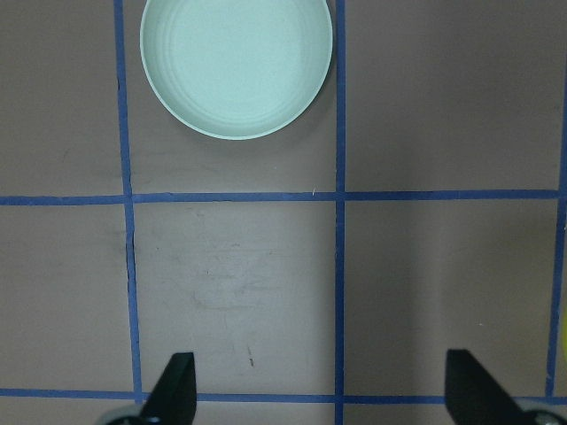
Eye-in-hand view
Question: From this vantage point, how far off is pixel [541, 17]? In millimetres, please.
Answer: 429 millimetres.

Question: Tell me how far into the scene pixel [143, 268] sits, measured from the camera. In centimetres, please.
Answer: 47.9 centimetres.

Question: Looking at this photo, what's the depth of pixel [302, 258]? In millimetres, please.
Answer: 468 millimetres.

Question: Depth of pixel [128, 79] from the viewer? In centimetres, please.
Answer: 45.6 centimetres.

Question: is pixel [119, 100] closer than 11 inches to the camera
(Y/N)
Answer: N.

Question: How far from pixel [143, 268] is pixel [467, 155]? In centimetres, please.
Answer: 38.7 centimetres.

